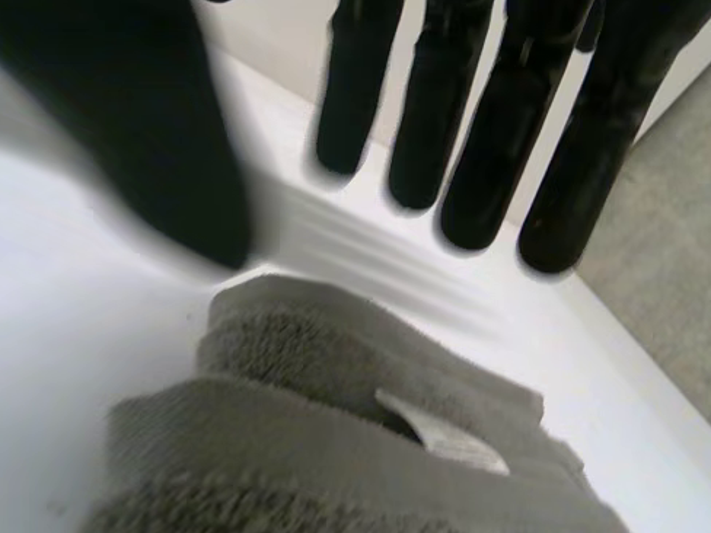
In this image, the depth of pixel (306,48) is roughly 54.4 cm.
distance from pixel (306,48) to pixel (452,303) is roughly 31.1 cm
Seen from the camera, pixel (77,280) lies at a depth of 18.1 cm.
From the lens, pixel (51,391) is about 14.6 cm away.
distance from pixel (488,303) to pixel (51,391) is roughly 31.5 cm
